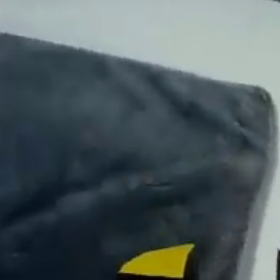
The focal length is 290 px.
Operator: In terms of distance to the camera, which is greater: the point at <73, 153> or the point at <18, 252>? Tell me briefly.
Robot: The point at <73, 153>, I'd say.
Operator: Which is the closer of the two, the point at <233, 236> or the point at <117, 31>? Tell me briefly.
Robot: The point at <233, 236>, it seems.
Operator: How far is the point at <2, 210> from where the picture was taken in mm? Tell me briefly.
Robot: I'd estimate 169 millimeters.
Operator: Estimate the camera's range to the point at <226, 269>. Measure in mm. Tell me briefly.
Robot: It's 136 millimeters away.
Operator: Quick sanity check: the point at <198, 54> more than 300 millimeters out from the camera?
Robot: yep
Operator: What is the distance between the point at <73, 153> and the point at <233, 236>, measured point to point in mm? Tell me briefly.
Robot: It's about 123 millimeters.
